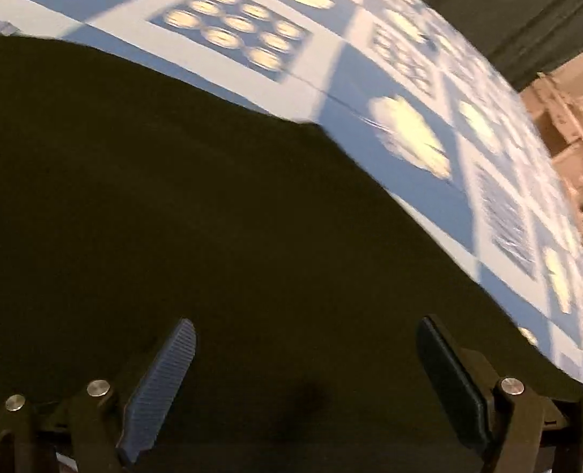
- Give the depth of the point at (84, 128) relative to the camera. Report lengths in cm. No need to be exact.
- 16 cm
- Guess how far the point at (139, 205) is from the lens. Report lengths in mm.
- 156 mm
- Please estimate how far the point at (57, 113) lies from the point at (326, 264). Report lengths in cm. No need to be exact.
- 19 cm
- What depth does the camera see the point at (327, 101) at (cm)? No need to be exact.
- 30 cm
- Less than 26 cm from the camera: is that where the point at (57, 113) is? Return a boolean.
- True
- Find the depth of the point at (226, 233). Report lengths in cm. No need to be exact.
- 18 cm
